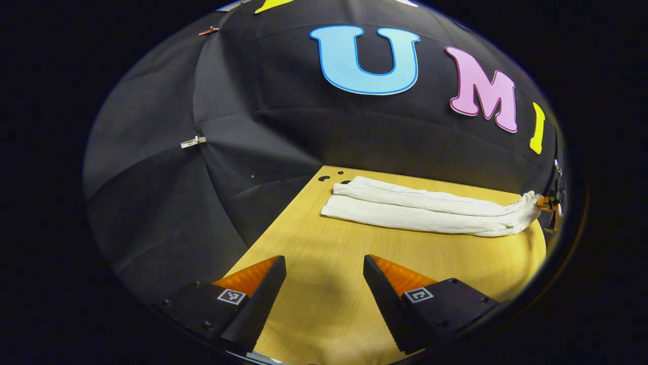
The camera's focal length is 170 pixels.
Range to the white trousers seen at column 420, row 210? 15.7 in.
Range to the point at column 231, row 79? 16.6 in.
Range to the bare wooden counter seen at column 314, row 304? 7.6 in.
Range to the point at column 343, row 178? 23.9 in.
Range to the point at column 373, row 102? 16.4 in.
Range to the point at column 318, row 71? 15.1 in.
